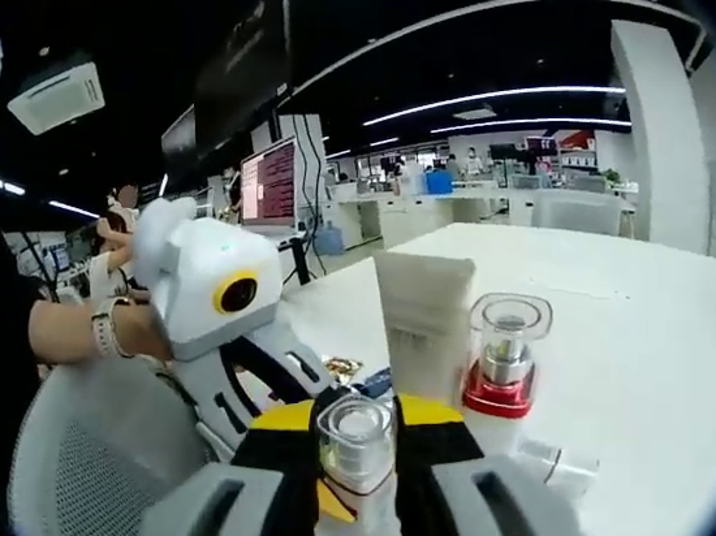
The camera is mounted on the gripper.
Query: is the spot at pixel x=173, y=132 nearer to camera compared to the spot at pixel x=468, y=204
Result: Yes.
Query: what is distance of the spot at pixel x=544, y=423 to the camera
I need it in meters. No need to be exact. Tell me briefly.
Result: That's 0.2 m.
Query: Range to the spot at pixel x=290, y=306 (meters)? No need to be exact. Tell me briefly.
Result: About 0.6 m.
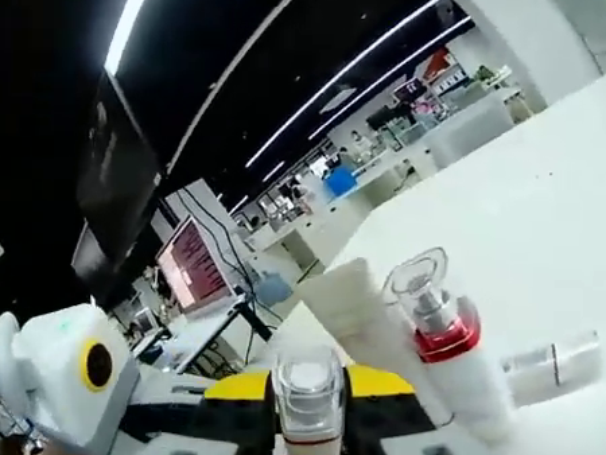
Query: is the spot at pixel x=139, y=31 nearer to camera compared to the spot at pixel x=138, y=98
Result: Yes.
Query: Range to the spot at pixel x=97, y=162 (meters)? No need to be exact. Tell me briefly.
Result: About 0.6 m.
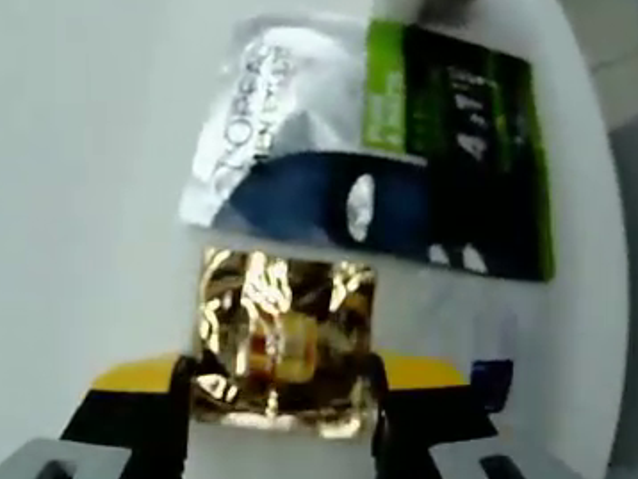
Query: is the spot at pixel x=269, y=469 nearer to camera compared to the spot at pixel x=355, y=22
Result: Yes.
Query: Range to the spot at pixel x=9, y=344 (meters)? No need to be exact. Tell me briefly.
Result: About 0.1 m.
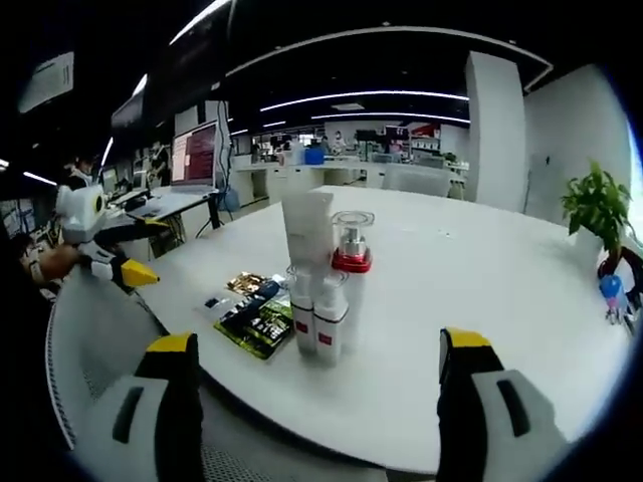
Query: is the spot at pixel x=385, y=214 nearer to camera compared to the spot at pixel x=490, y=281
Result: No.
Query: Range to the spot at pixel x=466, y=227 (meters)? No need to be exact. Tell me briefly.
Result: About 0.6 m.
